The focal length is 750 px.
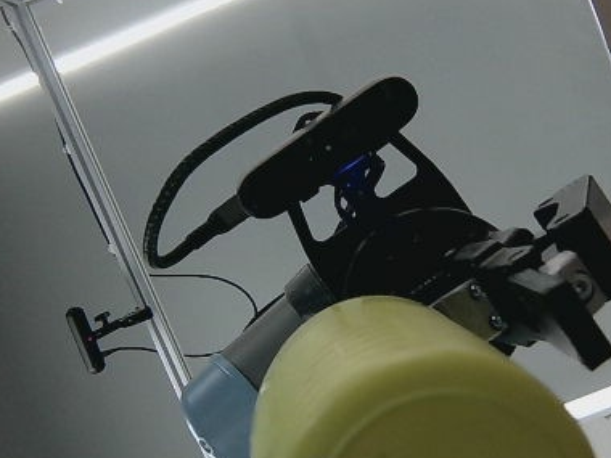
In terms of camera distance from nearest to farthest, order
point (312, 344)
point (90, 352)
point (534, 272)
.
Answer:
point (312, 344), point (534, 272), point (90, 352)

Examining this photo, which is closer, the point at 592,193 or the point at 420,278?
the point at 592,193

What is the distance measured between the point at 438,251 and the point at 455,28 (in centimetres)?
234.8

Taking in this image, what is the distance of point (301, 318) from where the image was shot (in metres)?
0.415

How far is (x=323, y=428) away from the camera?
0.125m

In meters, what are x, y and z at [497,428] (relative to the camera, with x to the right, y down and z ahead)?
(0.033, 0.034, 0.125)

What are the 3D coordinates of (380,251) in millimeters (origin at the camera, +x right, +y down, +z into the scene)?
(30, 9, 298)

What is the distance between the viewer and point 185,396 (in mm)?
440

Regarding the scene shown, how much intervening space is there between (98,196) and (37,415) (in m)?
1.601

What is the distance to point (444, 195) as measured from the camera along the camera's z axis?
33.2 centimetres

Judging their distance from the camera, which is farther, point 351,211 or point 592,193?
point 351,211

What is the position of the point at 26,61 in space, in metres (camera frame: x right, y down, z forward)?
(-0.522, -0.314, 1.453)

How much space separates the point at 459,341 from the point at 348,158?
0.606ft

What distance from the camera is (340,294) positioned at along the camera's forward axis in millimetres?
374

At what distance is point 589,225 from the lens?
22.3 cm

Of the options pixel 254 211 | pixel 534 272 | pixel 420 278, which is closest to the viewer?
pixel 534 272

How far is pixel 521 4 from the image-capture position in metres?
2.457

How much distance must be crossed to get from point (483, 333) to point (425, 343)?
0.357 ft

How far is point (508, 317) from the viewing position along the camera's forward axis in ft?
0.744

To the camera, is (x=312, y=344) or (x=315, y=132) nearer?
(x=312, y=344)

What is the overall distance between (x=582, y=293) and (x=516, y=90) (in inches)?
95.24

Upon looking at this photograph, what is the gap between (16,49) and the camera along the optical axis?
1442 mm
